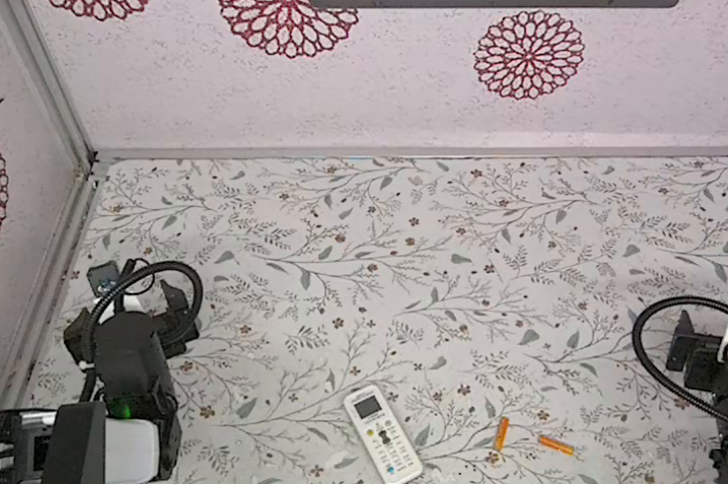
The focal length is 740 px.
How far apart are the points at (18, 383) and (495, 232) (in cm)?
70.2
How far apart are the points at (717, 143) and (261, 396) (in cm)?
86.6
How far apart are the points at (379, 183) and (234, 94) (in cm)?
27.2
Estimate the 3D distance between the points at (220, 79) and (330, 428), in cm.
57.0
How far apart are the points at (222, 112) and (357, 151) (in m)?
0.23
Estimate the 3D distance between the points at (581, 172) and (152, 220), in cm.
69.0
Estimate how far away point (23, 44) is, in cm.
107.2
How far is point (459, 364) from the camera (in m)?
0.99
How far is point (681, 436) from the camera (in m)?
0.93
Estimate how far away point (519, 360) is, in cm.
99.4
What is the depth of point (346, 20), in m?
1.09
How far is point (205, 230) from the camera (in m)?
1.14
